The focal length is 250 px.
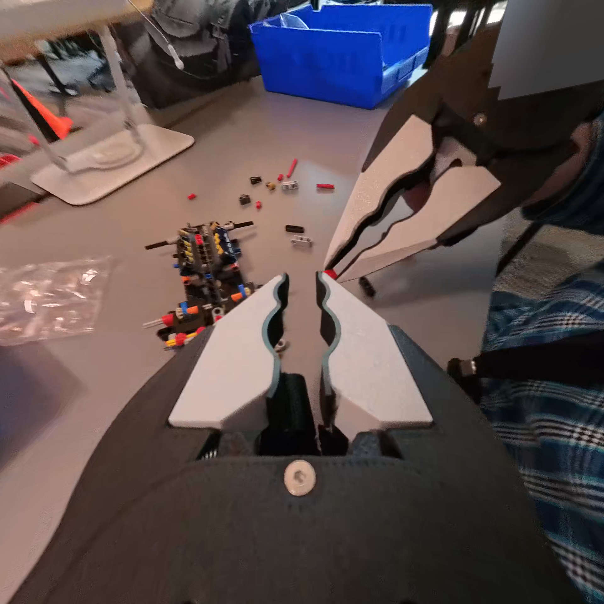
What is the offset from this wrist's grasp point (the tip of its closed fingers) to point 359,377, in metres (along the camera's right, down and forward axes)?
(0.017, 0.037, -0.077)

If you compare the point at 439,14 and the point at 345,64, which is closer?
the point at 345,64

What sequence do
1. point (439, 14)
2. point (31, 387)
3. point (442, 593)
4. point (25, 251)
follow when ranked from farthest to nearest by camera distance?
point (439, 14), point (25, 251), point (31, 387), point (442, 593)

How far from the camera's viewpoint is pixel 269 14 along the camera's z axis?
22.72 inches

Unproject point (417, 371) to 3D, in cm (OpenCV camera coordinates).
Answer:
(3.5, 2.1, 7.6)

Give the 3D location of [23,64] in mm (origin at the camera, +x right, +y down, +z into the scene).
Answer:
(-4225, -3595, 3843)

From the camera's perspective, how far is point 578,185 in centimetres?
18.0

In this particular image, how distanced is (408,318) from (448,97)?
15.4 cm

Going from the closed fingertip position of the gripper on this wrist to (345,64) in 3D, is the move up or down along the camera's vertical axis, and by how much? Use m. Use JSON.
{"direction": "up", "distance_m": 0.400}

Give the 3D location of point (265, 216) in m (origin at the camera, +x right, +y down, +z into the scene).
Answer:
(-0.046, -0.107, 0.319)

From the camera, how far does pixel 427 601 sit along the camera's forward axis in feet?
0.119

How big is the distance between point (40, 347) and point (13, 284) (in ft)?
0.330

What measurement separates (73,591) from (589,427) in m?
0.185

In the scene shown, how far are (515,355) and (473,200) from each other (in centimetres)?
9.8

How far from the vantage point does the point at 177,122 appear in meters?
0.506

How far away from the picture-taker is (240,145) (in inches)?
17.06

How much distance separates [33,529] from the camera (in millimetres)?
157

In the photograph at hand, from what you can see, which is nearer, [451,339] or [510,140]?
[510,140]

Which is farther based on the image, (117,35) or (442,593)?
(117,35)

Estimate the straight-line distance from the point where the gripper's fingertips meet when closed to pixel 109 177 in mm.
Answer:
420

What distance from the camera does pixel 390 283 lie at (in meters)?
0.249

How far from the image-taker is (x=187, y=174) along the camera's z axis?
39.0cm

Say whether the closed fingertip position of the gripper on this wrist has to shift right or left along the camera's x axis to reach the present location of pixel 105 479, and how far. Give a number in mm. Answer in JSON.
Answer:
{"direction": "left", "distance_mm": 41}

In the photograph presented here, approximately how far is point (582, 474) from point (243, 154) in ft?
1.609

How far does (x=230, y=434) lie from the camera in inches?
2.35

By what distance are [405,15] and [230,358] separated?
0.749 metres

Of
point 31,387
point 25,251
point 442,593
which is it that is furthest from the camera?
point 25,251
